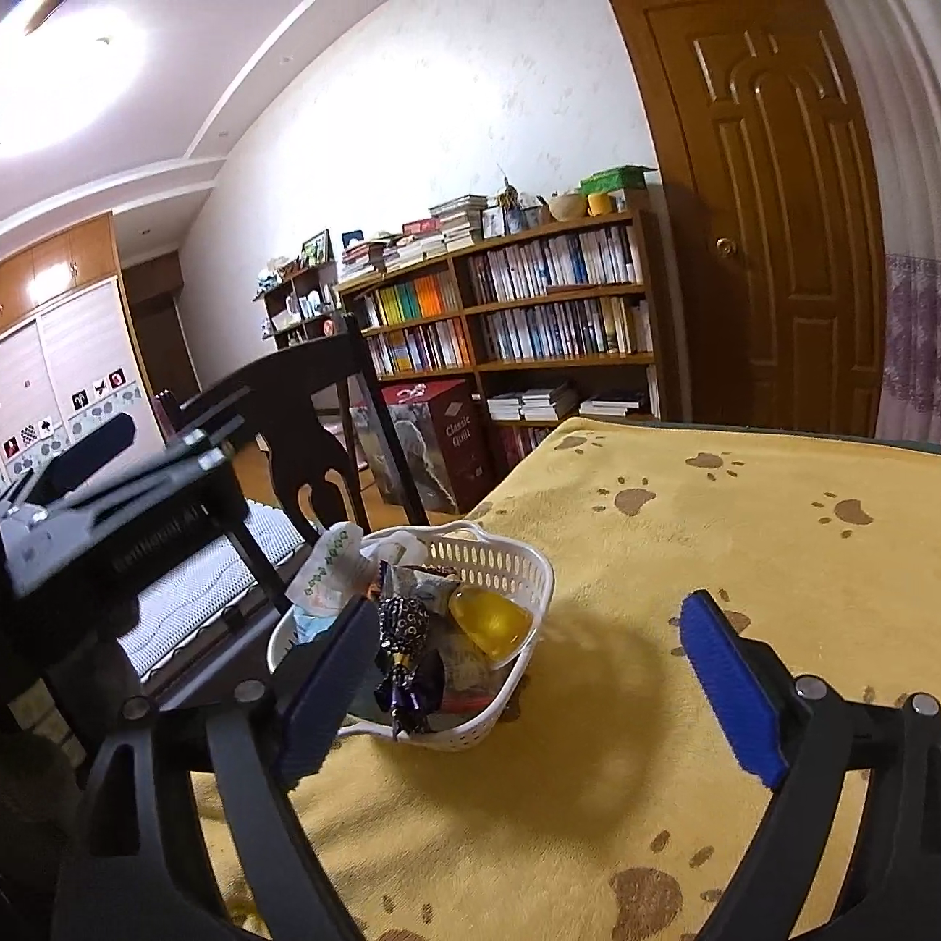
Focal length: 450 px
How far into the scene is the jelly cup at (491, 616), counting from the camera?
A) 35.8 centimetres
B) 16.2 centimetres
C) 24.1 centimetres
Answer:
C) 24.1 centimetres
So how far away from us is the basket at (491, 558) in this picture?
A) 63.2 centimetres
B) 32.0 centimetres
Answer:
B) 32.0 centimetres
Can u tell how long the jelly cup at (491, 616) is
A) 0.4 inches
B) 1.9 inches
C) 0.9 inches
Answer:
B) 1.9 inches
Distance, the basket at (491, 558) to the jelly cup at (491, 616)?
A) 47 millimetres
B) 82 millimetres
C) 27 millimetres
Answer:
B) 82 millimetres
